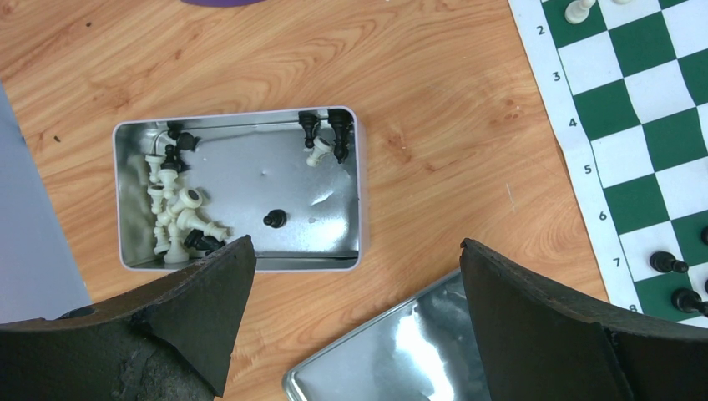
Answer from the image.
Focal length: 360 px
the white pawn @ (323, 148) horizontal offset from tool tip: 1.1 inches left
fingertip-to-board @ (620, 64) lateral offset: 7.6 inches right
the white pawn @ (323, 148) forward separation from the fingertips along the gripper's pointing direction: 5.3 inches
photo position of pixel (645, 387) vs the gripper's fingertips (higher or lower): lower
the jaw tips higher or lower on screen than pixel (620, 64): lower
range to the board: 10.4 inches
